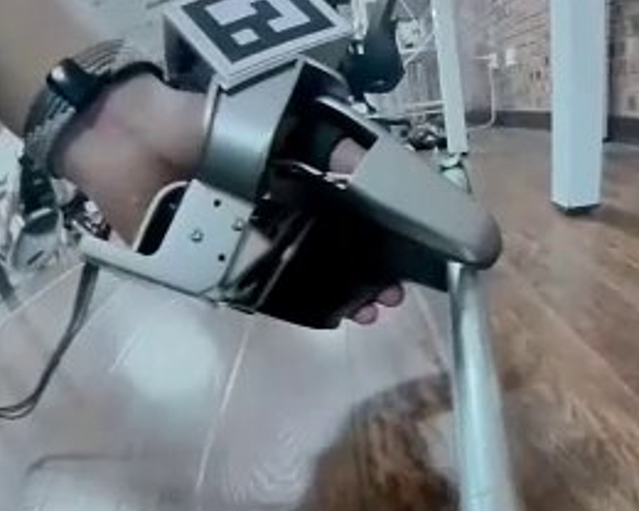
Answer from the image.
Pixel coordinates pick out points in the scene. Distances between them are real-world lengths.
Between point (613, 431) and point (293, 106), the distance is 22.8 cm.
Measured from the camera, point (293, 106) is 18.1 cm away.
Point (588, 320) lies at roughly 22.4 cm from the camera.
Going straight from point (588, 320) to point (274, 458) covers 24.6 cm.
